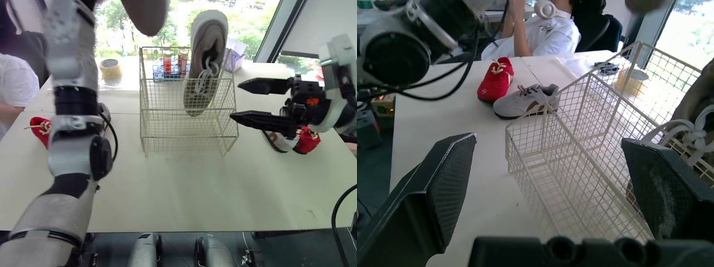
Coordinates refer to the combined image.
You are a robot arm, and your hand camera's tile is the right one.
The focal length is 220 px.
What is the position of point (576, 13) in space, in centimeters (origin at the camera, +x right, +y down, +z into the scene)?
(19.6, -55.2, 100.2)

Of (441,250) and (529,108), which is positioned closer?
(441,250)

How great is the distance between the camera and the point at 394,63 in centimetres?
23.4

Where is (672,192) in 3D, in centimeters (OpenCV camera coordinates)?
(4.3, 1.9, 6.7)

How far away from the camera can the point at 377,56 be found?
0.226m

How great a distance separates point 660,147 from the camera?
80 millimetres

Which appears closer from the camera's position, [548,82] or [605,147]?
[605,147]

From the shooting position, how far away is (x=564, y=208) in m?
0.356

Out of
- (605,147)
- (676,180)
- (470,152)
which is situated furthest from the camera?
(605,147)

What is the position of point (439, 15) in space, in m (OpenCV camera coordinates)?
(-0.105, -0.130, 0.243)

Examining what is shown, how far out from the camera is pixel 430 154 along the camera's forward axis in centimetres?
7.2

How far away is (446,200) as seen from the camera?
0.069 meters

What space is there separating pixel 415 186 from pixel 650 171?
0.077 meters

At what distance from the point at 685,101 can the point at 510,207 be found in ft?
0.905

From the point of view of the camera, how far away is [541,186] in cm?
38.5

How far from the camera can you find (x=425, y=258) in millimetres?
65

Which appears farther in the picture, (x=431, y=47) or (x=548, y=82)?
(x=548, y=82)

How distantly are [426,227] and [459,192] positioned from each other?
0.019 meters

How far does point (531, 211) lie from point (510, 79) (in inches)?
14.97

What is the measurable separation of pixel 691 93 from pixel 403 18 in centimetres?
30.3

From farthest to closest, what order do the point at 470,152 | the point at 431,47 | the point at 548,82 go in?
the point at 548,82
the point at 431,47
the point at 470,152

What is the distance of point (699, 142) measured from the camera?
174 millimetres

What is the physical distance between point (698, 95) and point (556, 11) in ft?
3.051
